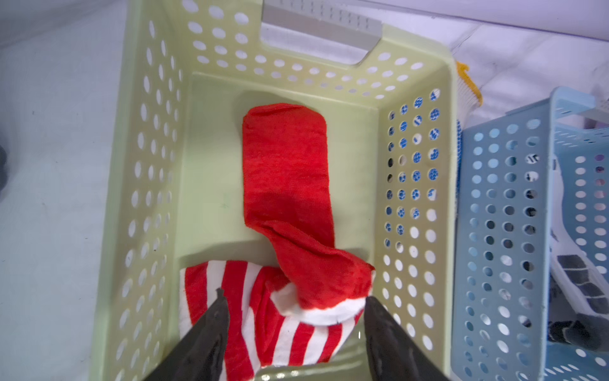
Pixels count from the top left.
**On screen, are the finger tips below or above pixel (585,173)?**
below

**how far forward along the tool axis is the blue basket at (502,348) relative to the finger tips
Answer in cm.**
approximately 5.2 cm

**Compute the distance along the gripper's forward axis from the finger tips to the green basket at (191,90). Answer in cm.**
approximately 13.8 cm

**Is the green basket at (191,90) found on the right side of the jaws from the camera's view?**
no

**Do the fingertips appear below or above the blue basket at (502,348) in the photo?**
above

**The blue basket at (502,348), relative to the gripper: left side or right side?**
right

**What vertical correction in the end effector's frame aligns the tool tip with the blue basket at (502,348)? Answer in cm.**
12.7 cm down

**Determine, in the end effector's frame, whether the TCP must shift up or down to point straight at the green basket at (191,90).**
up

